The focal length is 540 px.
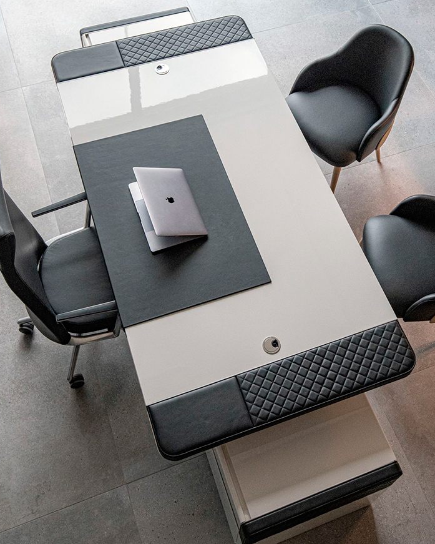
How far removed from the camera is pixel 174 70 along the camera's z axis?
7.47 ft

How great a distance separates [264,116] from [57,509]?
1780 mm

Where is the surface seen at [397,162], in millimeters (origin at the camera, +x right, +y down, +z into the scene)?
(1010, -611, 3068)

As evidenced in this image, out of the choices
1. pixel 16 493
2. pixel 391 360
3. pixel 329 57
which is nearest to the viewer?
pixel 391 360

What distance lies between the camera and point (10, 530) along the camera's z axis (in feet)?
7.00

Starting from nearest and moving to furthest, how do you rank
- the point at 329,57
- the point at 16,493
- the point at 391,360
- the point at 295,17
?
the point at 391,360, the point at 16,493, the point at 329,57, the point at 295,17

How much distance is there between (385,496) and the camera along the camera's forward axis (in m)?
2.24

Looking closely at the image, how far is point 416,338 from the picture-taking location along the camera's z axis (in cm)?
258

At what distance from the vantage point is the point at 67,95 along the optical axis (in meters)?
2.17

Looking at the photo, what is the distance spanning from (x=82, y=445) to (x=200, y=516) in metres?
0.57

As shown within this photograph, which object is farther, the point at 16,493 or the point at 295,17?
the point at 295,17

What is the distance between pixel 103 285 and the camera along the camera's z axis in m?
2.07

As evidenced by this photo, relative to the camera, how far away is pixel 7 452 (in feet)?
7.45

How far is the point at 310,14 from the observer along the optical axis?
140 inches

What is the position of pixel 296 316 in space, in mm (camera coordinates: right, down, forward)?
(258, 144, 1774)

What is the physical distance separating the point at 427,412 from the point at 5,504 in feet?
6.00

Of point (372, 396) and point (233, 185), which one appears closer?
point (233, 185)

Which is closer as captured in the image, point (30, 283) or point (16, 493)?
point (30, 283)

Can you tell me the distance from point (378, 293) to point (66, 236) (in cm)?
122

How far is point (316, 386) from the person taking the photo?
168 centimetres

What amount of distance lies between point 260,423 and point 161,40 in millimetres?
1662

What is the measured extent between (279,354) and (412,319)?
712mm

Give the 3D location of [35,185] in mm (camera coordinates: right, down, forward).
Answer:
(-971, -464, 2902)
